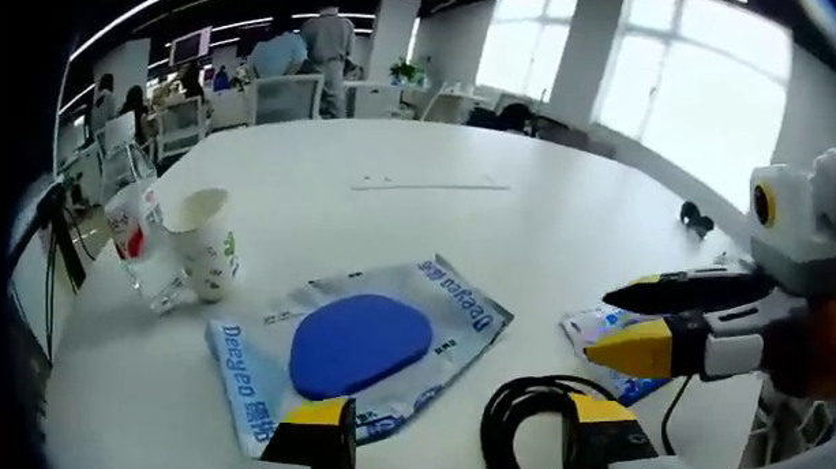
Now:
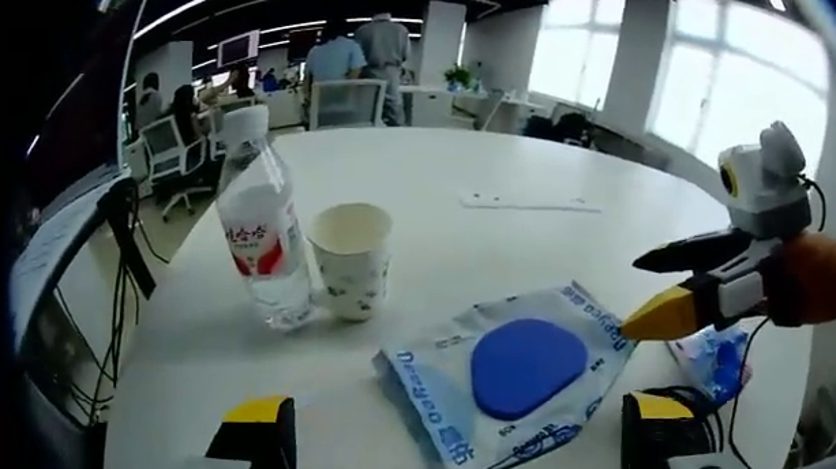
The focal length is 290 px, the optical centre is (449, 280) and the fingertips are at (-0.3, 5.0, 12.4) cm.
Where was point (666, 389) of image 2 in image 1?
[544, 379]
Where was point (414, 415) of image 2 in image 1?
[224, 387]
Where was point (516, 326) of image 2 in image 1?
[352, 302]
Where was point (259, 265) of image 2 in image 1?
[129, 249]
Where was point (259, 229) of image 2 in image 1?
[124, 216]
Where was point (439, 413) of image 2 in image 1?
[253, 388]
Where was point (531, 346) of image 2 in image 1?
[364, 324]
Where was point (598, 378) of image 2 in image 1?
[442, 362]
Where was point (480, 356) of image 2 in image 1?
[304, 332]
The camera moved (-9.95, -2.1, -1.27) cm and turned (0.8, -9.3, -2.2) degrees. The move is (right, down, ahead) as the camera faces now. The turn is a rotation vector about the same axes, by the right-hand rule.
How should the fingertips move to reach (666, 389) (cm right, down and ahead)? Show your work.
Same point in image 1: (544, 379)
Lens distortion: too large to triangulate
Estimated depth ~ 20.3 cm
Right of the camera ~ 20.4 cm
Down from the camera ~ 10.3 cm
Offset = (right, down, depth) - fingertips = (20.4, 10.3, 20.3) - (-0.3, 5.0, 12.4) = (20.7, 5.3, 7.9) cm
Would the fingertips close on that exact spot? no
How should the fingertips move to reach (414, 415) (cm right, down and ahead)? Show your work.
Same point in image 1: (224, 387)
Lens distortion: too large to triangulate
Estimated depth ~ 18.3 cm
Right of the camera ~ -2.4 cm
Down from the camera ~ 9.3 cm
Offset = (right, down, depth) - fingertips = (-2.4, 9.3, 18.3) - (-0.3, 5.0, 12.4) = (-2.1, 4.3, 5.9) cm
Would the fingertips close on that exact spot? no
